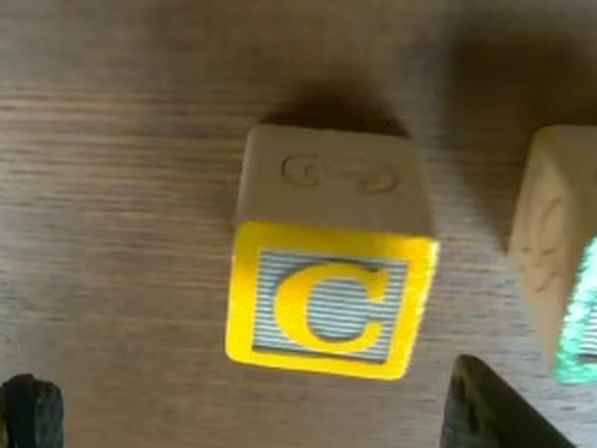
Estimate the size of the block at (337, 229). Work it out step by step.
Real size ≈ 4.0 cm
Edges: (324, 371), (346, 132)
Apparent size = sqrt((346 - 324)^2 + (371 - 132)^2) = 240 px
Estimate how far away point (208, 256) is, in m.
0.145
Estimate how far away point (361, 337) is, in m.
0.113
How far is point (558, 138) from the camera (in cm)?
11.7
